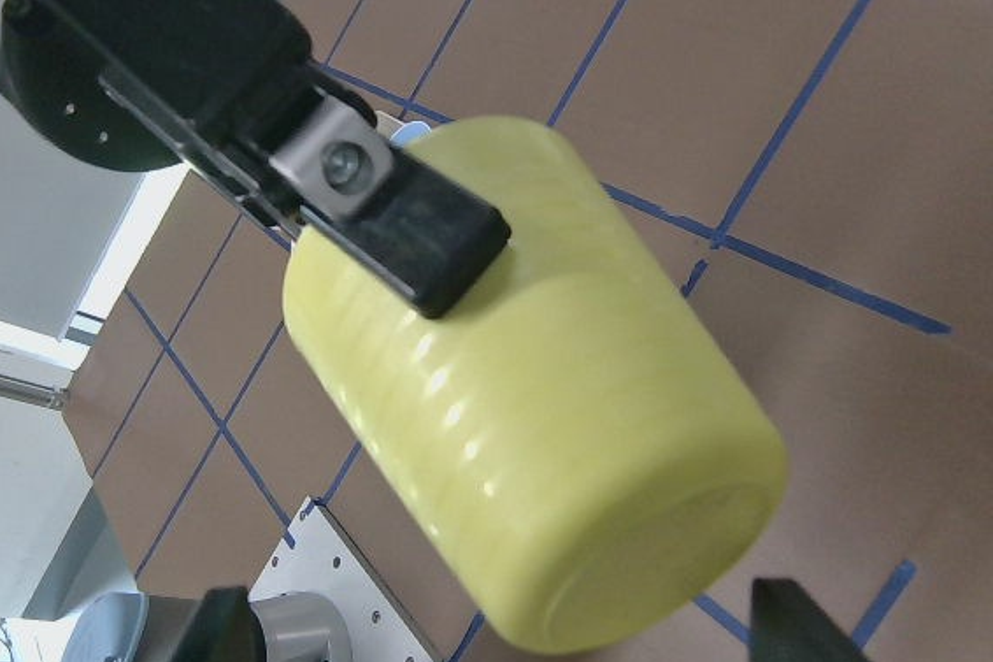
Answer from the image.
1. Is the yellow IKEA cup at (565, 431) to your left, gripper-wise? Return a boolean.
false
